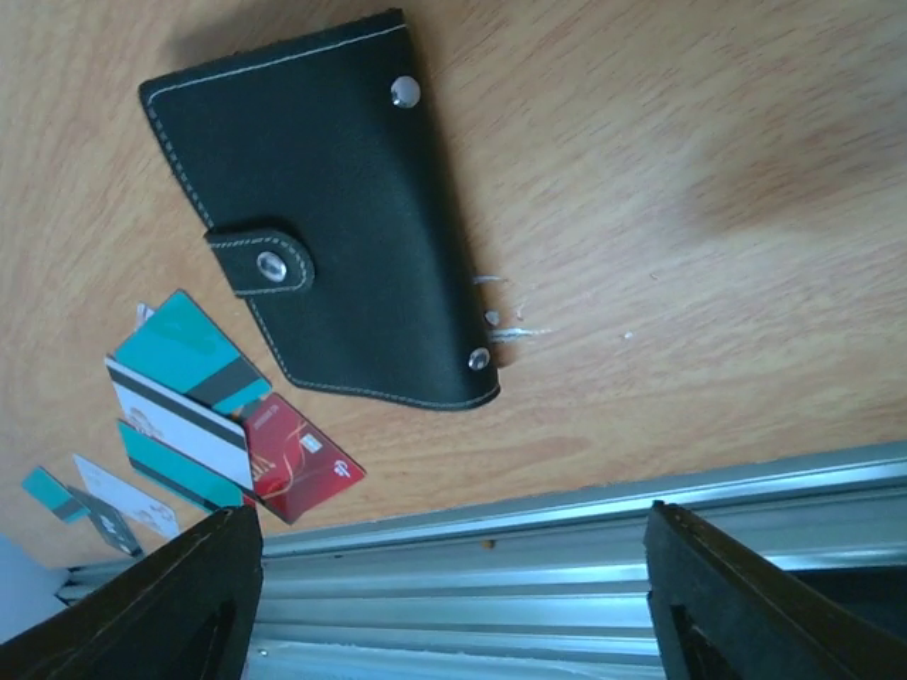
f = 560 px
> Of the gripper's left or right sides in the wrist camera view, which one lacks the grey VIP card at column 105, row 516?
right
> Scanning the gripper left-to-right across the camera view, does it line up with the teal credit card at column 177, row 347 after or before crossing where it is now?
before
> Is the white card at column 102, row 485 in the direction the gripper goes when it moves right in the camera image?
no
